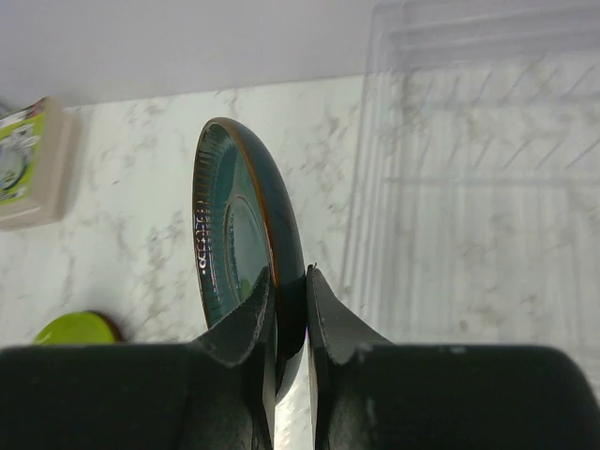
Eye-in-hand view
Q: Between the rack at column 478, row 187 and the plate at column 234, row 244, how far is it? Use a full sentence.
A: The rack at column 478, row 187 lies at a distance from the plate at column 234, row 244 of about 33.2 cm.
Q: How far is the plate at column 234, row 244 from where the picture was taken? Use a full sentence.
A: The estimated depth of the plate at column 234, row 244 from the camera is 21.1 cm.
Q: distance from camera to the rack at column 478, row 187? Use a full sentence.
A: The rack at column 478, row 187 is at a depth of 42.6 cm.
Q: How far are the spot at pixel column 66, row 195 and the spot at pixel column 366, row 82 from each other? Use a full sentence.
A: The vector from the spot at pixel column 66, row 195 to the spot at pixel column 366, row 82 has a length of 53.3 cm.
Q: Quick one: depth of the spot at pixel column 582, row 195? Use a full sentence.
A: Seen from the camera, the spot at pixel column 582, row 195 lies at a depth of 38.9 cm.
